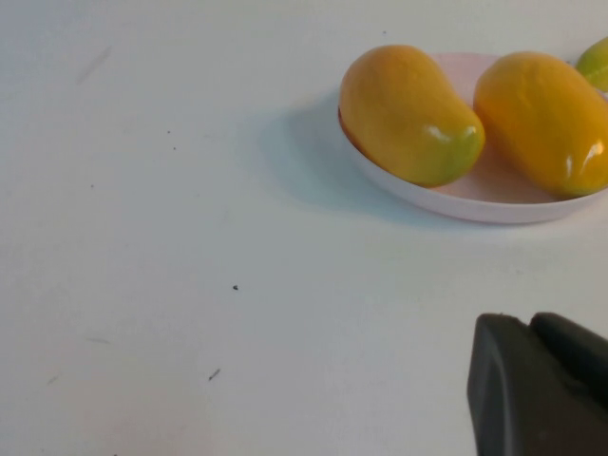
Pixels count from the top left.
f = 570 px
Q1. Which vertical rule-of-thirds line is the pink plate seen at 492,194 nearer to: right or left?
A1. right

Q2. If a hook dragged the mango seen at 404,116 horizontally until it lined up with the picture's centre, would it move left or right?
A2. left

